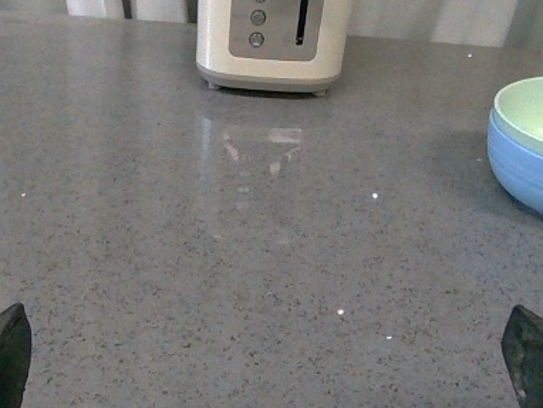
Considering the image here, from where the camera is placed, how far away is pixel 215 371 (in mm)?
274

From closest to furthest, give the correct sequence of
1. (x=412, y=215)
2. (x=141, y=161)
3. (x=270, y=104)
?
(x=412, y=215)
(x=141, y=161)
(x=270, y=104)

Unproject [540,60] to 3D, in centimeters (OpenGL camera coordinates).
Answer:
(34.5, 18.5, -77.1)

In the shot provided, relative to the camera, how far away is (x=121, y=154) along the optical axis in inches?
17.96

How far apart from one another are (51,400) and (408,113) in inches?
17.43

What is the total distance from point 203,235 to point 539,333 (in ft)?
0.944

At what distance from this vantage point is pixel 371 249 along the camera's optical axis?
0.375 meters

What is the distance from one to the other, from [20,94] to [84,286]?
31.7cm

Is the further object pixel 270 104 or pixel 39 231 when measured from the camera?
pixel 270 104

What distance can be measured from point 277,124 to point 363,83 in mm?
164

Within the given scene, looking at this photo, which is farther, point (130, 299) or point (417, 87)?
point (417, 87)

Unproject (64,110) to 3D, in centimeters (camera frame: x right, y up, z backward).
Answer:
(-19.7, 9.0, -52.3)

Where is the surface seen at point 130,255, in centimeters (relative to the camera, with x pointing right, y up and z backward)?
(-8.8, -3.2, -34.5)

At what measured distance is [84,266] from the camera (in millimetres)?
331

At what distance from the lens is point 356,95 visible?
0.612 metres

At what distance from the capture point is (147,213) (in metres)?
0.385

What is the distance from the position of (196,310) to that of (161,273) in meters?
0.037

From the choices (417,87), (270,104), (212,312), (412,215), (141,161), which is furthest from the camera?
(417,87)

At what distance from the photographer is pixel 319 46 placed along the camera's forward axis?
1.778 ft

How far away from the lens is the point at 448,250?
381 millimetres

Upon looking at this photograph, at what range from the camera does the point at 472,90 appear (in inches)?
25.66

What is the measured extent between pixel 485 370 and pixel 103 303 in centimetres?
20.2

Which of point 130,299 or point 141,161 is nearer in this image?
point 130,299
